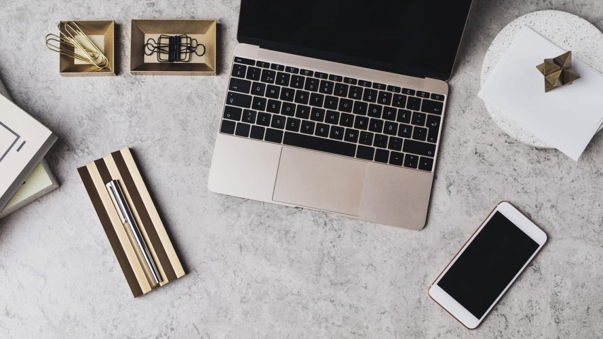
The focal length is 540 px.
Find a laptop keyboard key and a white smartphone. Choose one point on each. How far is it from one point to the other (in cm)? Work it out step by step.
Laptop keyboard key: pixel (319, 144), depth ≈ 68.9 cm
White smartphone: pixel (488, 265), depth ≈ 69.0 cm
Gap across the image ≈ 26.4 cm
Depth gap = 69.0 - 68.9 = 0.1 cm
Straight-line distance = √(gap across the image² + depth gap²) = √(26.4² + 0.1²) = 26.4 cm
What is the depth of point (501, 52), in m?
0.688
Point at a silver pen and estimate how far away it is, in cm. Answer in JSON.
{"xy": [132, 225], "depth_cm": 68.4}
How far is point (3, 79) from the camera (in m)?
0.722
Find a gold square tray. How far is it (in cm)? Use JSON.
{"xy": [173, 29], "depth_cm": 71.2}
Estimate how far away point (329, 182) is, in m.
0.686
